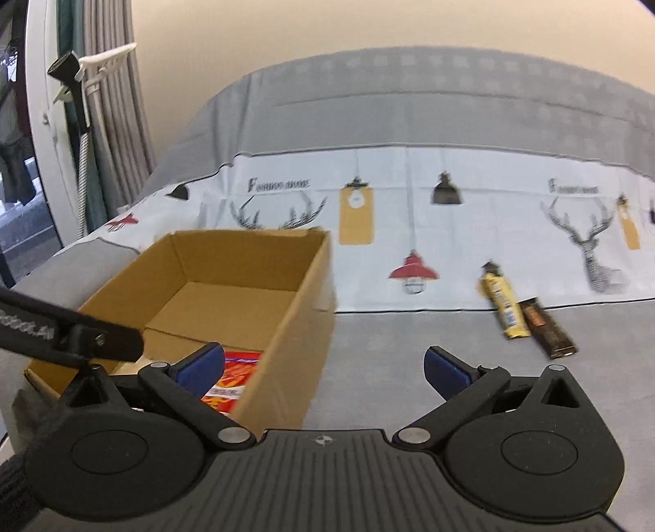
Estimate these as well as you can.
Query: I'm wondering how far the yellow bar at pixel (504, 307) is from the grey bed at pixel (389, 348). [mm] Tell me briefly.
Result: About 178 millimetres, straight-line.
Query: Along the viewing direction, how far away is the brown bar at pixel (549, 327)? [mm] Tell me briefly.
Result: Around 343 millimetres.
Query: How far apart are the printed cloth at pixel (450, 254) and the brown bar at pixel (549, 327) in real space, point to point? [mm] Tell me briefly.
Result: They're about 204 millimetres apart.
Query: Which lies at the greater depth: the yellow bar at pixel (504, 307) or pixel (421, 271)? Tell me briefly.
Result: Pixel (421, 271), by depth.
Query: Is it the case that the grey bed at pixel (389, 348) lies farther from the camera than pixel (273, 293)? (yes/no)
Result: No.
Query: Is pixel (434, 117) set back farther from the camera than pixel (577, 344)? (yes/no)
Result: Yes.
